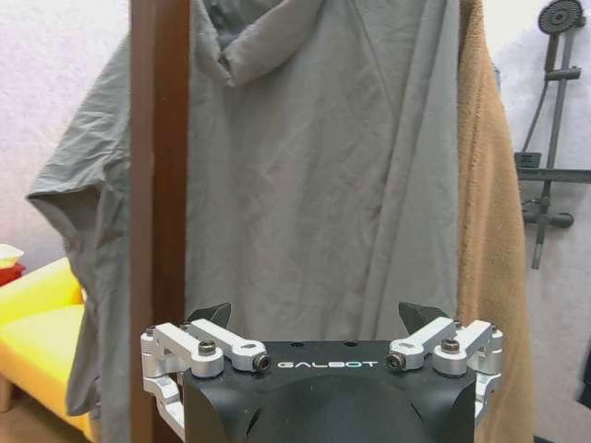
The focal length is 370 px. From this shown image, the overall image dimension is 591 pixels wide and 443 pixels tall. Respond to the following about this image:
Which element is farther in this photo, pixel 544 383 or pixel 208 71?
pixel 544 383

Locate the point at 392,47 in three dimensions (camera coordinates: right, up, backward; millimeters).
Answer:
(88, 164, -332)

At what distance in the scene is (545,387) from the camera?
1.452m

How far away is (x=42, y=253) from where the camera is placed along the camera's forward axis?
5.425ft

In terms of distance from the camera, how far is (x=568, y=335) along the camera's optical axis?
4.597 feet

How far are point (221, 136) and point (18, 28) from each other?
1.573 meters

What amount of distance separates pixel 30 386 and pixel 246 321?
4.143 feet

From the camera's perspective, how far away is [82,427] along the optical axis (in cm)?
117.3

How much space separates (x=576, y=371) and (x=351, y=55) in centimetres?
162.7

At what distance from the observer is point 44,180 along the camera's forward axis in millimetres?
503

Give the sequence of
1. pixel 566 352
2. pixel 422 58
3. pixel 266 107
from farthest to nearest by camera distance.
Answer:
pixel 566 352
pixel 266 107
pixel 422 58

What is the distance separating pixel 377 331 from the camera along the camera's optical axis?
0.313m

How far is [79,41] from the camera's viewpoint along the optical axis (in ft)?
5.352

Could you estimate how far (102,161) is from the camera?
530 millimetres

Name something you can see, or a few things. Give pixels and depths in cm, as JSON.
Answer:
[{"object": "grey hoodie", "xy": [323, 166], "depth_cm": 37.6}]

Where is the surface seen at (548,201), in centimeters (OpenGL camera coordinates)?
(94.9, 9.3, -136.3)

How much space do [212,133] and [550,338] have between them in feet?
5.151

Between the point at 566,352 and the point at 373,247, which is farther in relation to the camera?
the point at 566,352
